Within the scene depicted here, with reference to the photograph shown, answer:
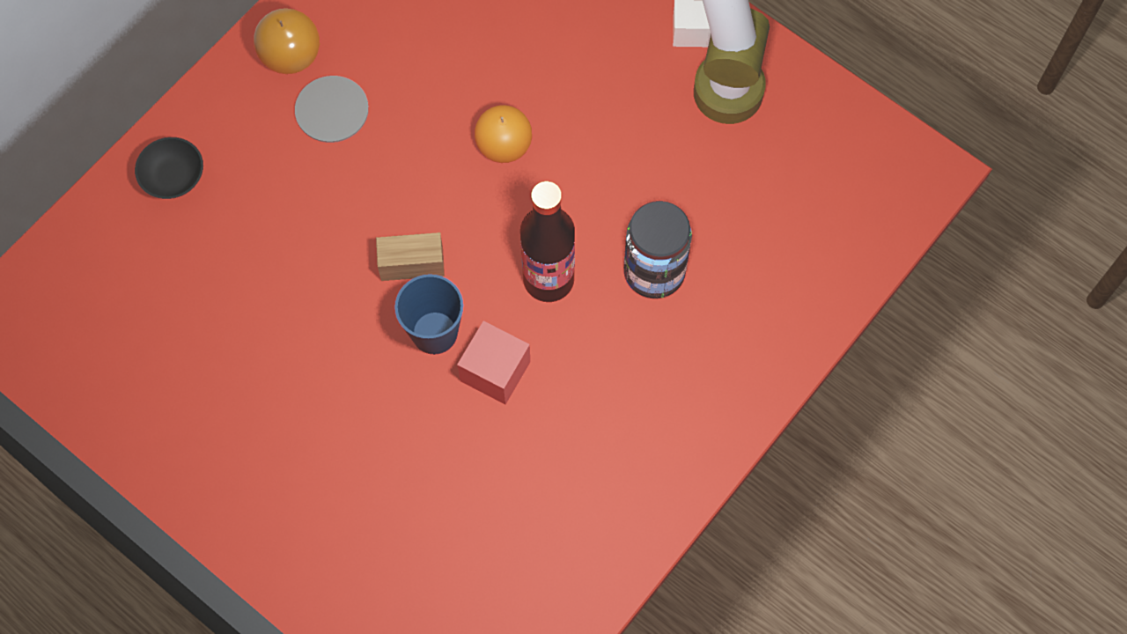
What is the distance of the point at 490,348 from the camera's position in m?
1.895

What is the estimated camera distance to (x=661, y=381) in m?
1.943

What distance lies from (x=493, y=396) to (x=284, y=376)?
240 mm

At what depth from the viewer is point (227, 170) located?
2037mm

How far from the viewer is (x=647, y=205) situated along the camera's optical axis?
1.880m

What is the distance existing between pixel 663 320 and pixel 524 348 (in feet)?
0.582

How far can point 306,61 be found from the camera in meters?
2.043

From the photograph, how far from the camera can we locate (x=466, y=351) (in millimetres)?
1893

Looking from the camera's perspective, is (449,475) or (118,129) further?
(118,129)

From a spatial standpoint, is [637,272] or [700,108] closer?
[637,272]

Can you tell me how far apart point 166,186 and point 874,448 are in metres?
1.163

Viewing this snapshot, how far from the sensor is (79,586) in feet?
8.302

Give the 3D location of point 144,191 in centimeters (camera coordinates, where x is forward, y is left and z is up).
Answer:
(200.2, 49.0, 14.7)

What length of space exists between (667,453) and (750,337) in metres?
0.169

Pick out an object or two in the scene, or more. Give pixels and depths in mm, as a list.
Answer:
- jar (657, 249): 1862 mm
- bowl (169, 167): 2034 mm

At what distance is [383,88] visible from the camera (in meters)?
2.075

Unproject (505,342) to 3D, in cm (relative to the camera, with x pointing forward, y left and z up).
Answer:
(189.7, 6.4, -2.9)

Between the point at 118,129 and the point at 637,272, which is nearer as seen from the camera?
the point at 637,272
